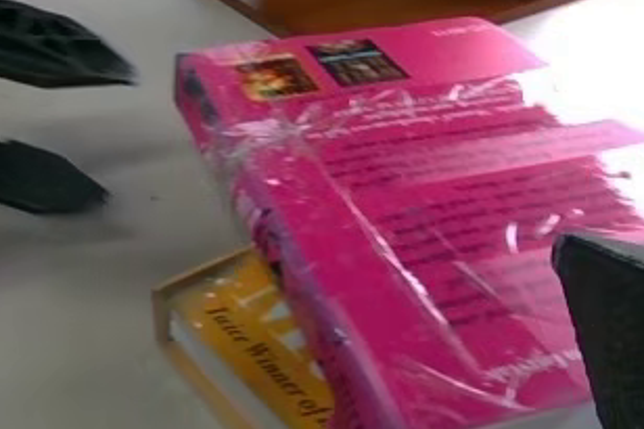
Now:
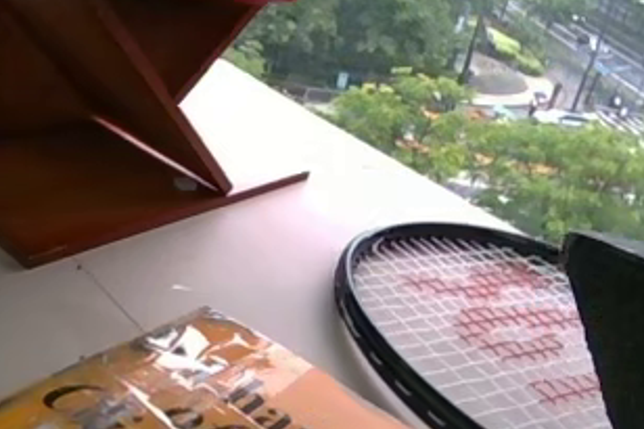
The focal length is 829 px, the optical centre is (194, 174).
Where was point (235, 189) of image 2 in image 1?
out of view
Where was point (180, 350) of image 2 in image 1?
hidden
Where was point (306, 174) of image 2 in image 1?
out of view
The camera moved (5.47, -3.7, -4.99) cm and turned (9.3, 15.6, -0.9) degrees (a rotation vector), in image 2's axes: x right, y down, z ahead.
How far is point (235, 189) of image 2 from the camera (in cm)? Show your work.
Match in image 1: out of view, so can't triangulate
Estimated depth: about 61.6 cm
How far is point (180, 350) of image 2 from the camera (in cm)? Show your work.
Match in image 1: hidden, so can't triangulate
Estimated depth: about 40.6 cm
